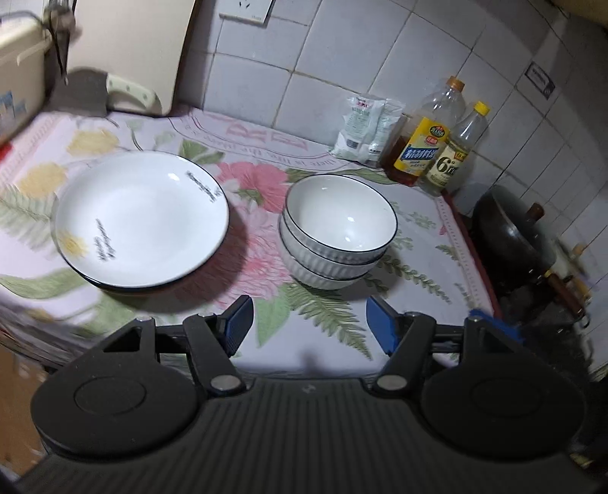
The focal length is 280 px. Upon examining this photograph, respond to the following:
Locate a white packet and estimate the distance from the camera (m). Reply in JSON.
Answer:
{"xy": [367, 129], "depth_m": 0.509}

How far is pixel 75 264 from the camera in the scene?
18.7 centimetres

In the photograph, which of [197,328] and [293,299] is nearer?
[197,328]

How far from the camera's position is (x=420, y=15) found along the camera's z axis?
1.185 feet

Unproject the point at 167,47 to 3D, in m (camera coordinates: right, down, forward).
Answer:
(-0.234, -0.317, 0.355)

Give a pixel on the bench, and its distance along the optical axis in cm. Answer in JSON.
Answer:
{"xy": [418, 236], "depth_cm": 48.4}

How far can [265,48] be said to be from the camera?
419mm

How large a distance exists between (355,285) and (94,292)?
309 mm

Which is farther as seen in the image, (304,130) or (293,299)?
(304,130)

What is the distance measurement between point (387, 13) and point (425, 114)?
214 millimetres

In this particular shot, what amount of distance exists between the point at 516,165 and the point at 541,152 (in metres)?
0.10

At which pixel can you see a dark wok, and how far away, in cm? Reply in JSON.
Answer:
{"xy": [509, 236], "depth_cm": 47.7}

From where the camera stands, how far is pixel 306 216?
32.2cm

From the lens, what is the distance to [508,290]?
1.777 feet

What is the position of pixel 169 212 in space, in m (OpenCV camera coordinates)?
(-0.159, -0.028, 0.301)

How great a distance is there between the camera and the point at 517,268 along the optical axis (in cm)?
47.9

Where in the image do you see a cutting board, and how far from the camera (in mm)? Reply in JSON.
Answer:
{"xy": [125, 49], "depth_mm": 338}

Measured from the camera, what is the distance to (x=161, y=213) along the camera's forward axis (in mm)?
296

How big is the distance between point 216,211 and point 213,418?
10.96 inches

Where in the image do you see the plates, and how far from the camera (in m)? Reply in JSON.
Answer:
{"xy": [143, 220], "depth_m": 0.279}

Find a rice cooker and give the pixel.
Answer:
(19,76)

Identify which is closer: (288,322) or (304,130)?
(288,322)

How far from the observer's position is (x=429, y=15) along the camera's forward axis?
0.36 m
